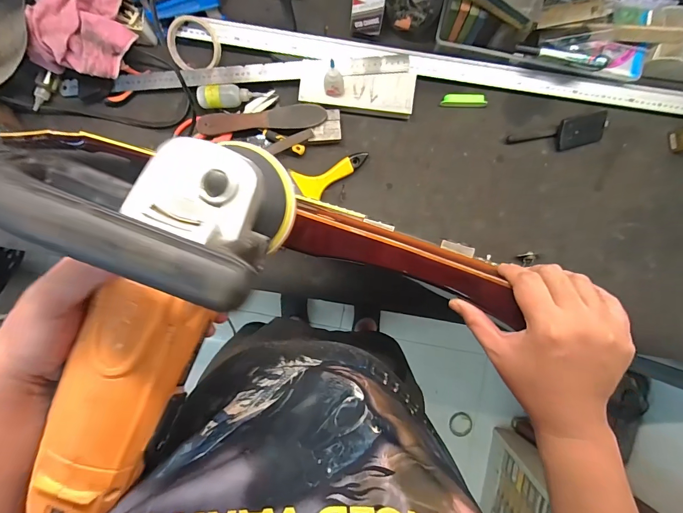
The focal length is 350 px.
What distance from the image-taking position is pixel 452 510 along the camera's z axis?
0.232m

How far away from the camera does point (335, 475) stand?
0.244 metres

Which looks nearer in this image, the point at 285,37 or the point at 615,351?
the point at 615,351

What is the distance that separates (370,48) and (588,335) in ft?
1.839

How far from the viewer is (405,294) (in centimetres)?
134.6

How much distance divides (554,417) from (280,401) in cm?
23.8

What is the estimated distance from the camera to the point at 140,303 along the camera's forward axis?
0.763 feet

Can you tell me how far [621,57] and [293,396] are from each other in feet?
2.382

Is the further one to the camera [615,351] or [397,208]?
[397,208]

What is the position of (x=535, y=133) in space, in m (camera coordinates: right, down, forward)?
(0.344, -0.218, 0.625)

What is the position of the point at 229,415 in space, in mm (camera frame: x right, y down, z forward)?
(-94, 133, 296)

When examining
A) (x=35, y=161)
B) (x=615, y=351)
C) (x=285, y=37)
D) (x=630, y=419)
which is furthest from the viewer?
(x=630, y=419)

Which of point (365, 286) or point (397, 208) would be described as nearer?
point (397, 208)

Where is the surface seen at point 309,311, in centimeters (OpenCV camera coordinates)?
(-12.7, 22.1, 140.9)

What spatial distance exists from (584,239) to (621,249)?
0.076 meters

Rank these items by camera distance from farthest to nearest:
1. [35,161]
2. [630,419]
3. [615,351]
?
[630,419] → [615,351] → [35,161]

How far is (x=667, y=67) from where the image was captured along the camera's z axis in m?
0.581

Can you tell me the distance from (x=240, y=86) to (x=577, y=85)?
59.2cm

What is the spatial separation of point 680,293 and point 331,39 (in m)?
0.780

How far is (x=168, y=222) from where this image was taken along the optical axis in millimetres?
242

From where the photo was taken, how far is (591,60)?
0.556 metres

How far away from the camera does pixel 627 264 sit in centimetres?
65.2

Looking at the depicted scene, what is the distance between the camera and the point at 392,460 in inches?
10.22
